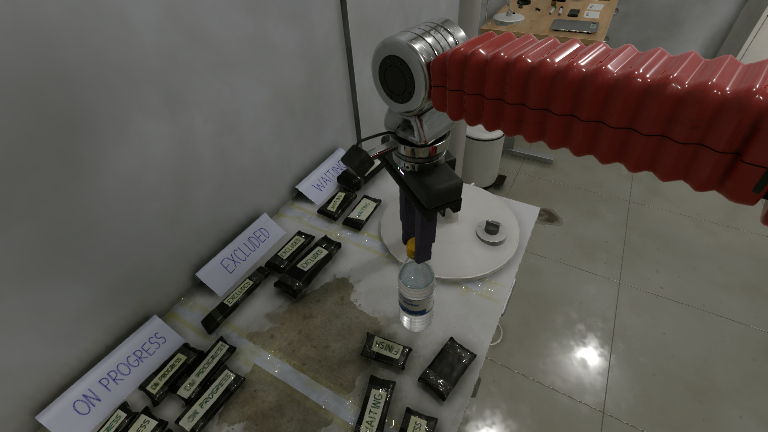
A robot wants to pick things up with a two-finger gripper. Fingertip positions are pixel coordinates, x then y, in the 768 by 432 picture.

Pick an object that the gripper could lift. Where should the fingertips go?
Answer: [[372, 367], [389, 337]]

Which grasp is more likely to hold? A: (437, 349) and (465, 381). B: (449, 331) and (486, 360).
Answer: A

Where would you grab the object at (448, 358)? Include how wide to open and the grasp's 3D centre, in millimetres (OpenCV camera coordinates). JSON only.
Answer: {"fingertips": [[430, 356], [466, 384]], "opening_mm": 74, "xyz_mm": [110, 265, 619]}

